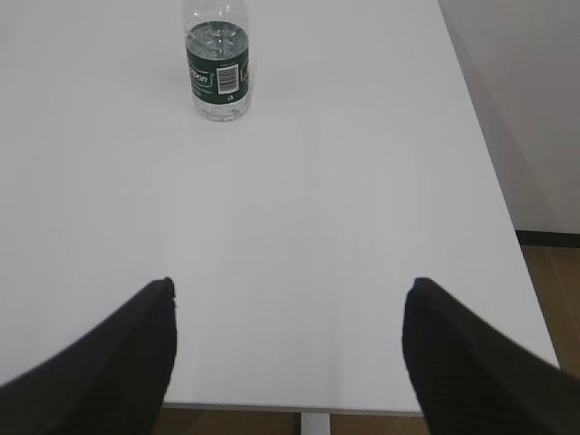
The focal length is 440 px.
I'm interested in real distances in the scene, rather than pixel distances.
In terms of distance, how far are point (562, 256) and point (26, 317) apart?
4.490 feet

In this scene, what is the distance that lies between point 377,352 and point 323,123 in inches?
9.74

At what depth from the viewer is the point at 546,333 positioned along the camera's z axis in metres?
0.35

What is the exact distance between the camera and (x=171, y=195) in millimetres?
410

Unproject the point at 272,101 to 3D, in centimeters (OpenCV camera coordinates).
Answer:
(-2.2, -11.2, 49.7)

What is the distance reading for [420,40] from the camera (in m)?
0.58

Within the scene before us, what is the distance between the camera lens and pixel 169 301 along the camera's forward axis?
0.11m

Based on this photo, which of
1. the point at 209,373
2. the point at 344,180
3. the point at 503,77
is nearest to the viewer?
the point at 209,373

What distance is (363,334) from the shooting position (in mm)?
341

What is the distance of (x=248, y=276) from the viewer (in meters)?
0.36

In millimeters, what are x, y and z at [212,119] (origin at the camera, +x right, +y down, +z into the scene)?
(-84, -86, 468)

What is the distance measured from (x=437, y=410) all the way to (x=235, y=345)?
0.25 meters

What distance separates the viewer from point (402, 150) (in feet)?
1.52

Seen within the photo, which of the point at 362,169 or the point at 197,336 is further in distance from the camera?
the point at 362,169

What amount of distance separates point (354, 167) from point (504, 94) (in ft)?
1.83

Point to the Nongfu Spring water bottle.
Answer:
[217,68]

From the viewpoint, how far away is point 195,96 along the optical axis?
17.97 inches

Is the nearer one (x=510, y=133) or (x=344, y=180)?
(x=344, y=180)
